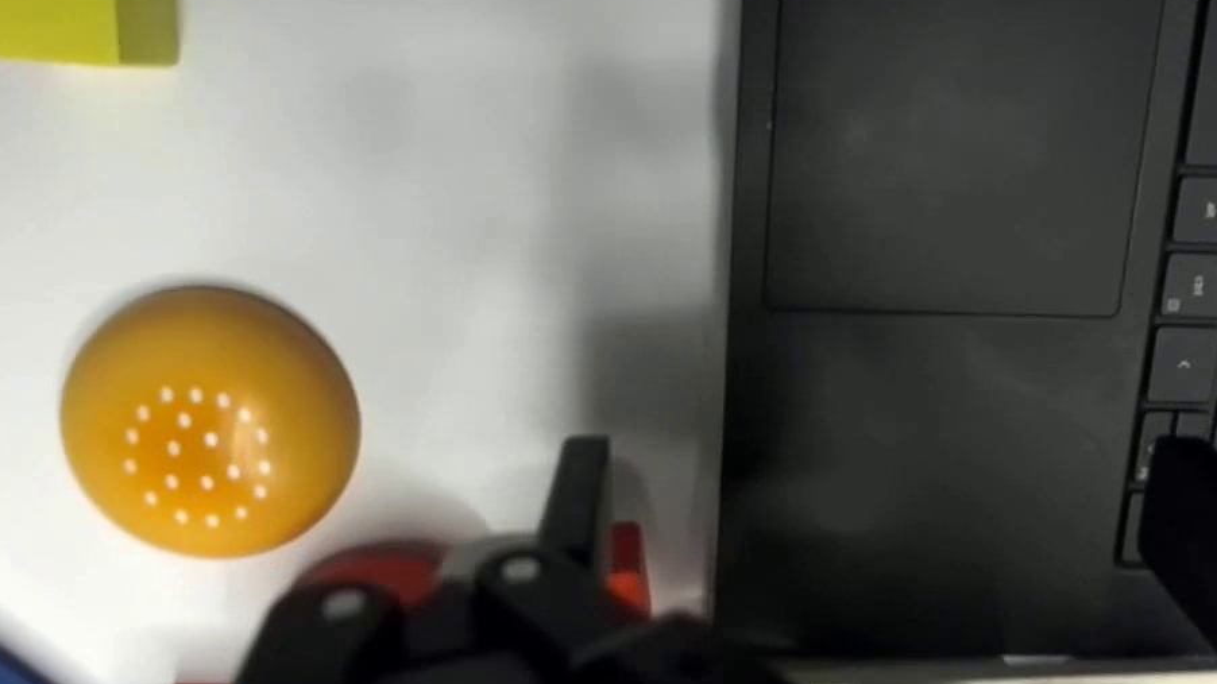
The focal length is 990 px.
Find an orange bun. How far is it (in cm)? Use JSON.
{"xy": [211, 420], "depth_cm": 23.4}
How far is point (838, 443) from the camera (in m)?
0.255
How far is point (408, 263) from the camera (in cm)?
24.4
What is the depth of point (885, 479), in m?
0.259
